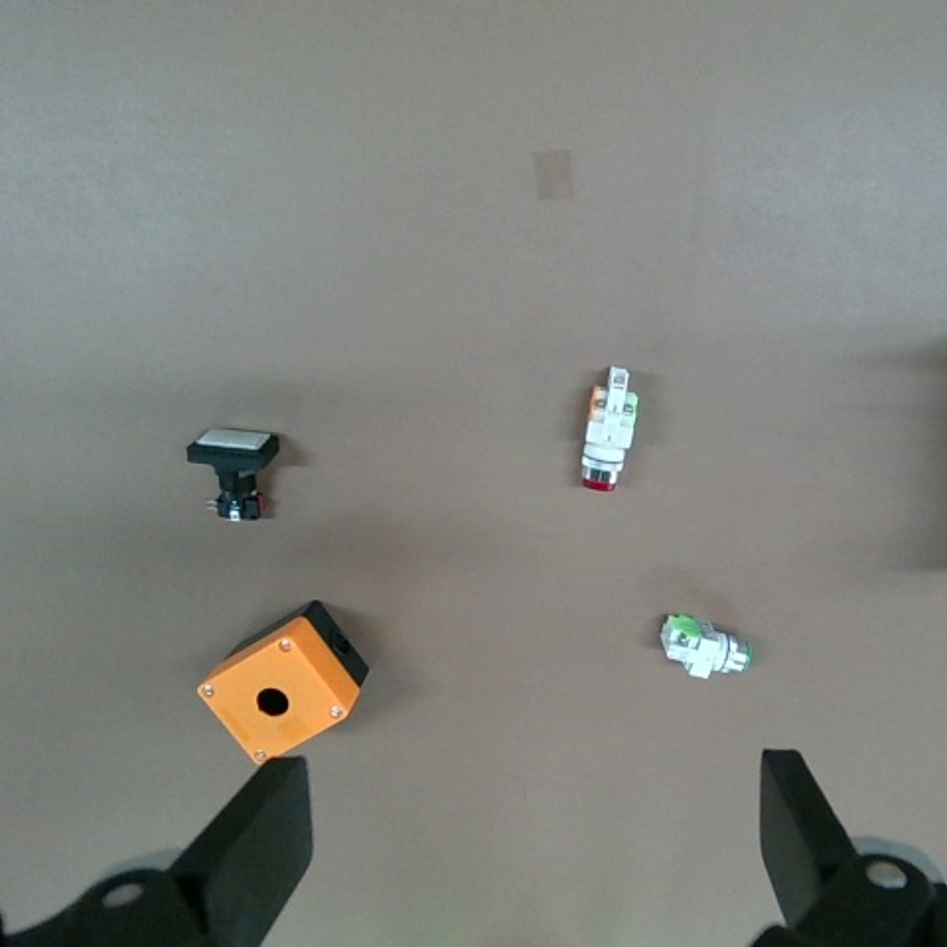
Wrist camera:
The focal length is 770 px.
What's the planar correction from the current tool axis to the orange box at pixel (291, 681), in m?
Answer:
Left: 0.189 m and down: 0.101 m
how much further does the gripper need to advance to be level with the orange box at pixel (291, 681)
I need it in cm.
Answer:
~33.7 cm
